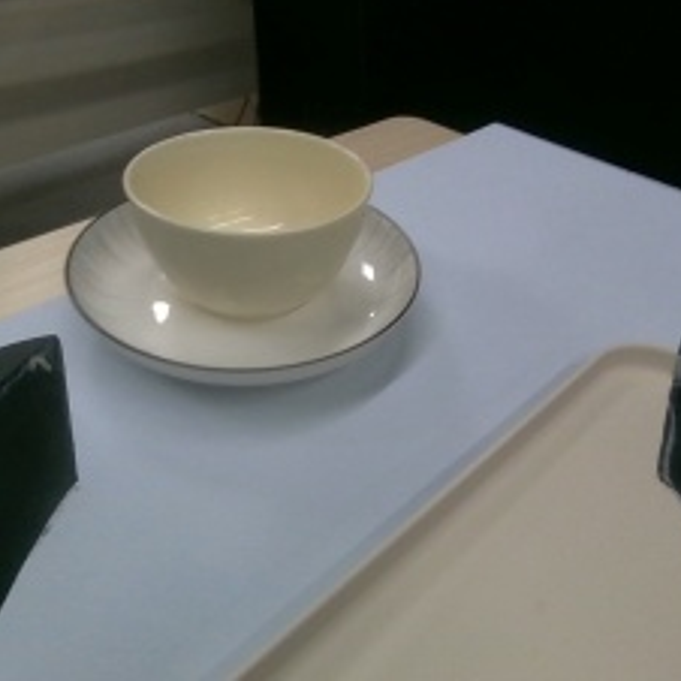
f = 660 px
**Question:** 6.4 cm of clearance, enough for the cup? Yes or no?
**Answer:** no

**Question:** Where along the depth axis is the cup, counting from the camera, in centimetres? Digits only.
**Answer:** 37.3

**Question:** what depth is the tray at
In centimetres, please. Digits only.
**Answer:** 23.3

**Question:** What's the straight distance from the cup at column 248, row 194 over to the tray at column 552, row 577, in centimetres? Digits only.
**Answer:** 24.7

